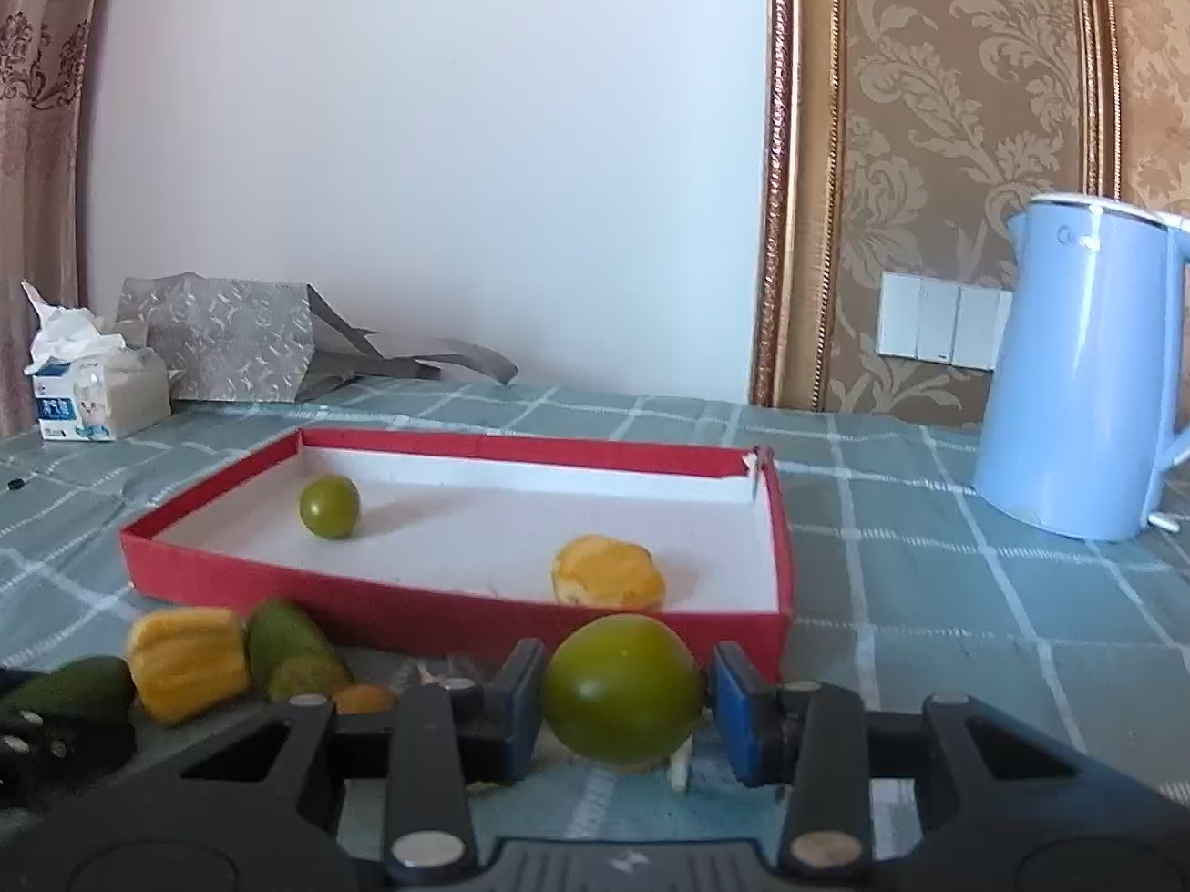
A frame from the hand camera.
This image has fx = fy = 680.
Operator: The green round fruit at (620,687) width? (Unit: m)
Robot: approx. 0.03 m
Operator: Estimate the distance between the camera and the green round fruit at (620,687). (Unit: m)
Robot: approx. 0.12 m
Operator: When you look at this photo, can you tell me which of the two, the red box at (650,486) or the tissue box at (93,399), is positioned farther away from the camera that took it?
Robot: the tissue box
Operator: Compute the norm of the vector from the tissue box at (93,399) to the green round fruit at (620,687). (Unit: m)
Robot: approx. 0.63 m
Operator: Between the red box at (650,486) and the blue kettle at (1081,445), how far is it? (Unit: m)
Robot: approx. 0.30 m
